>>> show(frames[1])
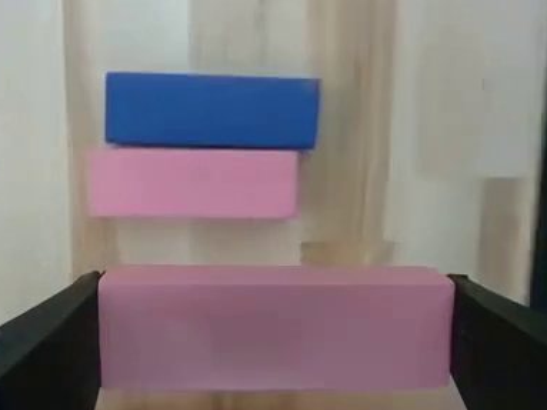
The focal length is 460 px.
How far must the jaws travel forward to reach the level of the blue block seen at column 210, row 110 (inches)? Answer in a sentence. In the gripper's forward direction, the gap from the tips to the blue block seen at column 210, row 110 measures 2.6 inches.
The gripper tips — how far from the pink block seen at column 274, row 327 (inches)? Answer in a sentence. Measured at the fingertips, my distance to the pink block seen at column 274, row 327 is 0.6 inches.
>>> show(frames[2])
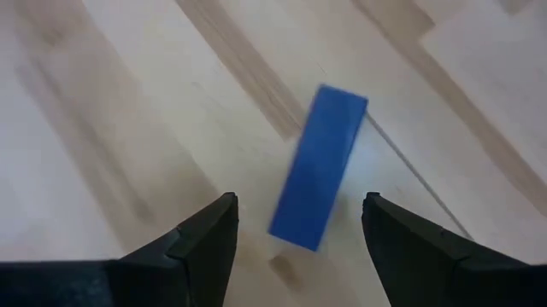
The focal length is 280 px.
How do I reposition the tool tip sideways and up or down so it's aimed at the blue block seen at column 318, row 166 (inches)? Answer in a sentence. You point straight at the blue block seen at column 318, row 166 after moving 0.5 inches right and 0.0 inches up.
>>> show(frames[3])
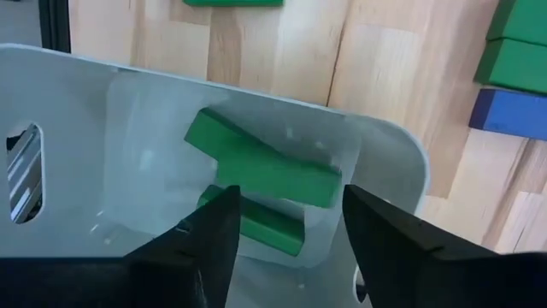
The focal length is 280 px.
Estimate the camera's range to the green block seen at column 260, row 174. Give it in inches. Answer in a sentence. The camera is separated from the green block seen at column 260, row 174 by 6.5 inches.
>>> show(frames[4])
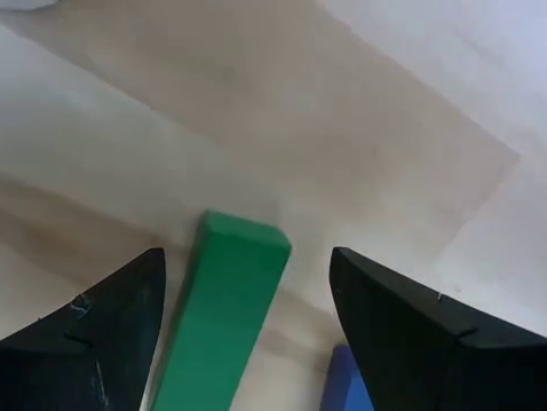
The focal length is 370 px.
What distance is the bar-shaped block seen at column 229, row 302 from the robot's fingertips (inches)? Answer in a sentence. The Euclidean distance from the gripper fingertips to the bar-shaped block seen at column 229, row 302 is 0.5 inches.
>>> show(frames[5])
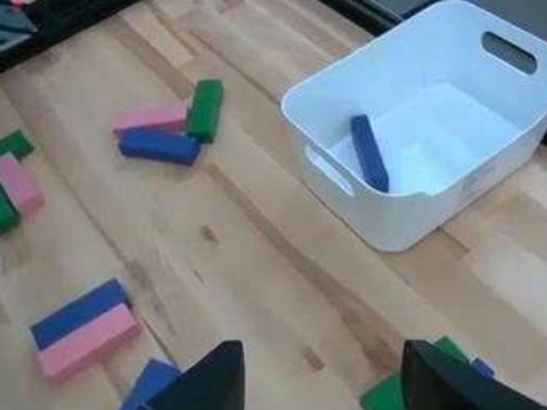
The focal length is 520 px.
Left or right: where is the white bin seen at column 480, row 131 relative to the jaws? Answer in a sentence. To center on the white bin seen at column 480, row 131, the arm must translate right.
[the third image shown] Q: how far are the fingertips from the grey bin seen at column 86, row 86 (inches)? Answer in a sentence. Measured at the fingertips, my distance to the grey bin seen at column 86, row 86 is 5.9 inches.
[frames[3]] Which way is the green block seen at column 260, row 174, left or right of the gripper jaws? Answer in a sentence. For alignment with the green block seen at column 260, row 174, the direction of travel is left.
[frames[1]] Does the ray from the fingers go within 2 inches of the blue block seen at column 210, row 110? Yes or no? Yes.
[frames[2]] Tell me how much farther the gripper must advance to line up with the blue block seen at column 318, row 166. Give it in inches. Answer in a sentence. The forward distance from the fingertips along the gripper's pointing direction to the blue block seen at column 318, row 166 is 1.4 inches.
